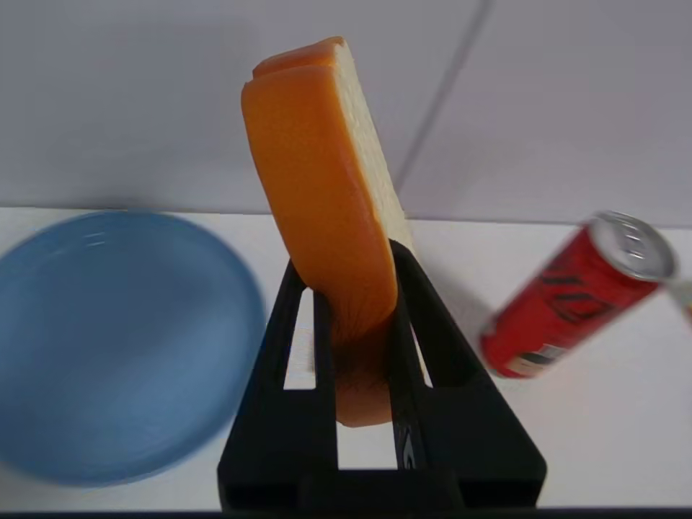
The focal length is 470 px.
Given 13 cm, is the blue plate seen at [95, 339] nearer the camera than that? Answer yes or no.
Answer: no
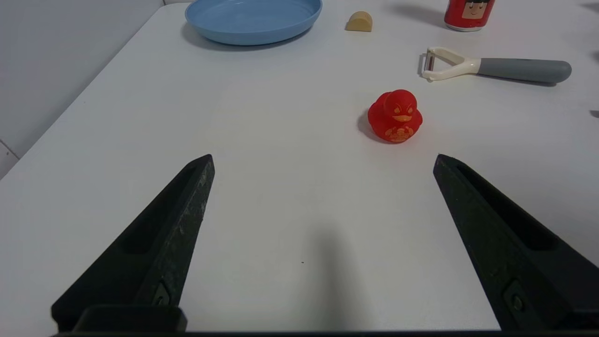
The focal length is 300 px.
Given 31 cm, is the round light-blue plate seen at [253, 18] nearer the camera than that? Answer yes or no.
Answer: no
